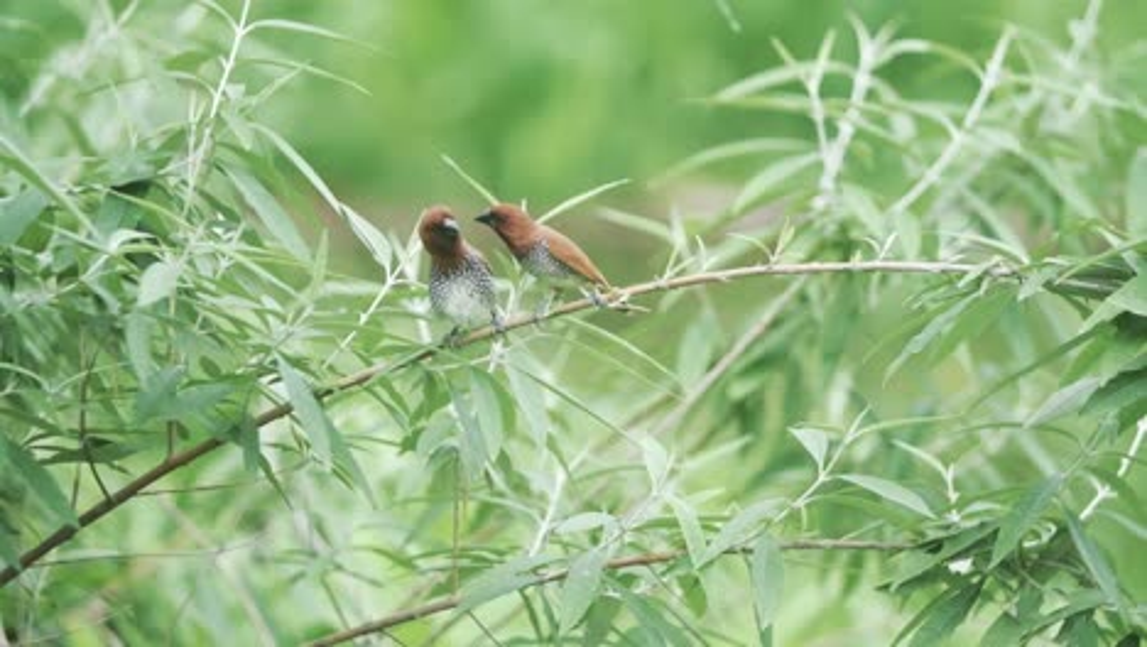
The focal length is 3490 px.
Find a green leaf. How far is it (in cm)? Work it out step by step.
Location: (322, 430)
Edge pixels: (275, 356), (376, 506)
Size in pixels = sqrt((376 - 275)^2 + (506 - 356)^2) = 181 px
True size ≈ 9.8 cm
Distance = focal length * true size / size in pixels = 3490 * 9.8 / 181 = 189.0 cm
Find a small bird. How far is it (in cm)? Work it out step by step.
Location: (457, 275)
Edge pixels: (432, 207), (476, 324)
Size in pixels = sqrt((476 - 432)^2 + (324 - 207)^2) = 125 px
True size ≈ 7.3 cm
Distance = focal length * true size / size in pixels = 3490 * 7.3 / 125 = 203.8 cm
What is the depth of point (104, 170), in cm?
208.3
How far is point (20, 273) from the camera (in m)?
2.02
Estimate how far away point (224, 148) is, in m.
2.10
